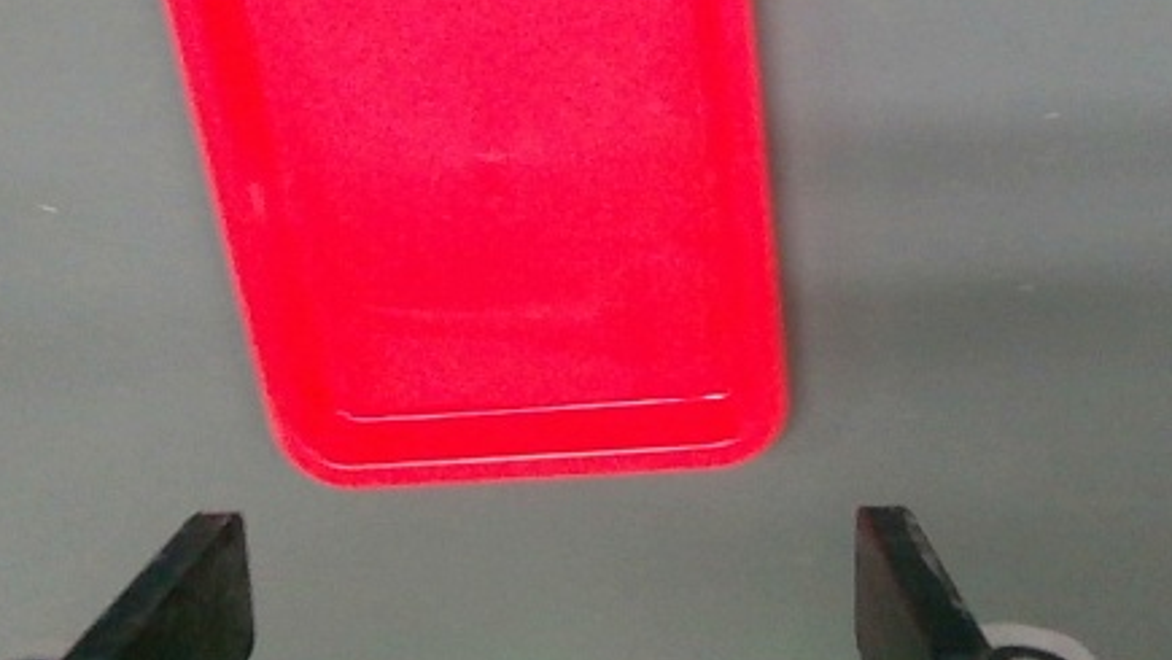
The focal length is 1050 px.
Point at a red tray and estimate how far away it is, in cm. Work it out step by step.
Pixel: (462, 12)
Opposite edges: (207, 161), (757, 109)
Size in the image = √((757 - 207)² + (161 - 109)²) = 552 px
True size ≈ 26.5 cm
Distance = focal length × true size / size in the image = 1050 × 26.5 / 552 = 50.4 cm
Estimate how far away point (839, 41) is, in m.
0.48
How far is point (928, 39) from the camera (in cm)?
48.0
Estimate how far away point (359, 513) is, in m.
0.59
